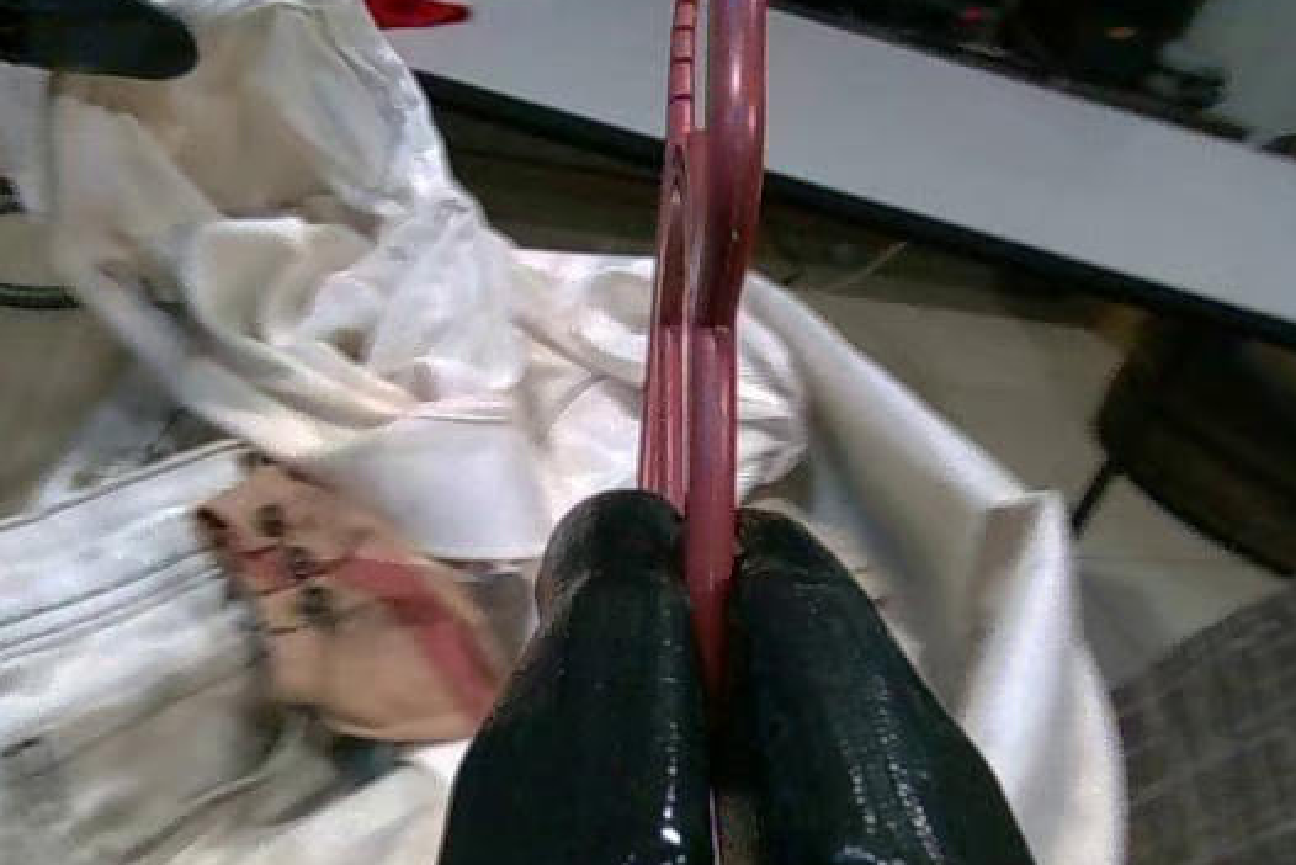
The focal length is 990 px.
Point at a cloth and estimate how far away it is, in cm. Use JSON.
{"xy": [378, 644], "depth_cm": 28.5}
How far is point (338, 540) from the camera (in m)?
0.291
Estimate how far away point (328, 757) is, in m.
0.298
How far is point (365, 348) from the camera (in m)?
0.353
